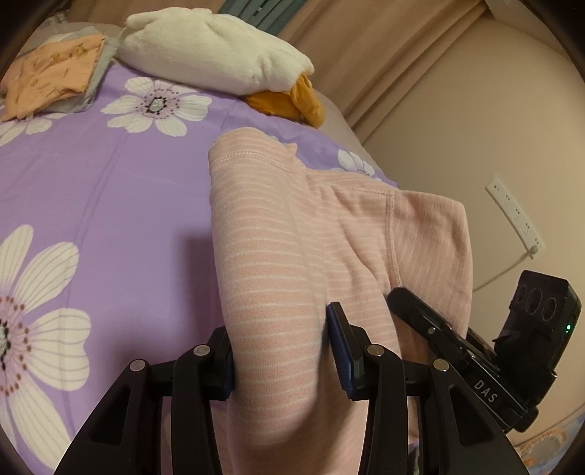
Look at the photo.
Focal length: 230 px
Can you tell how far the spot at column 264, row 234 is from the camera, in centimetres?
9.6 centimetres
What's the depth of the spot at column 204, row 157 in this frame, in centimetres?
32.2 centimetres
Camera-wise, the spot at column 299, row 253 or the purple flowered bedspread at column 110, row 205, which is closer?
The spot at column 299, row 253
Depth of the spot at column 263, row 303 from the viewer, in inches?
3.2 inches
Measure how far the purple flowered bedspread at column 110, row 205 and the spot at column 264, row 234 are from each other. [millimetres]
199 millimetres
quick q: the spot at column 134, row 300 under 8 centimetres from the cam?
No
